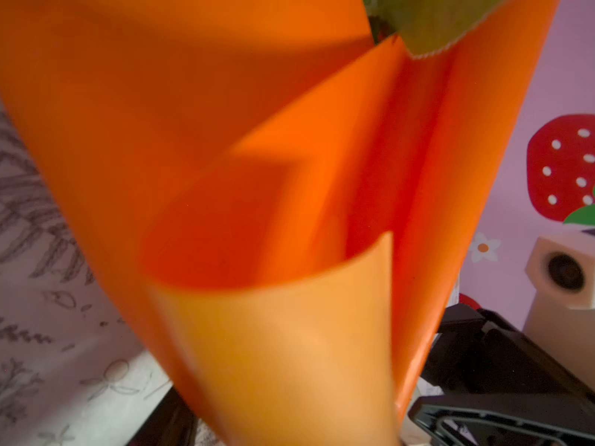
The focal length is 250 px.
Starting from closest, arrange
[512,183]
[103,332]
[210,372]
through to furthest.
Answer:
[210,372] < [103,332] < [512,183]

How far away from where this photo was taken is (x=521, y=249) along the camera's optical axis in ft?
1.861

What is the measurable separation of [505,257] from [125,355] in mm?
705

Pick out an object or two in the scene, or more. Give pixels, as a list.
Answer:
- orange paper [229,193]

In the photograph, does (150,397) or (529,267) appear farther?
(529,267)

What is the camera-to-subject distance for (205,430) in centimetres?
10.1

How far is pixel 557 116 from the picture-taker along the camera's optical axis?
1.729 ft

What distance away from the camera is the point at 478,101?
0.091 metres

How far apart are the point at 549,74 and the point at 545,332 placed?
0.555 m

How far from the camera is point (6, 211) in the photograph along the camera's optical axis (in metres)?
0.064

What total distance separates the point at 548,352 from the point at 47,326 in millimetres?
275

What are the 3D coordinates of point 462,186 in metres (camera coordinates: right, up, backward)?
(0.053, 0.011, -0.090)

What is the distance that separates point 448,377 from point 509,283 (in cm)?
49.3

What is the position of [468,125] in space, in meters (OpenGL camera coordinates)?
(0.054, 0.029, -0.090)

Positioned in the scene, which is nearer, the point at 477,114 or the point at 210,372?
the point at 210,372

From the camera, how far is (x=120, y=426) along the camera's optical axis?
8.9 centimetres

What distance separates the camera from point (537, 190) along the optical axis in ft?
1.800

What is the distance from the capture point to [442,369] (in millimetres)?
209
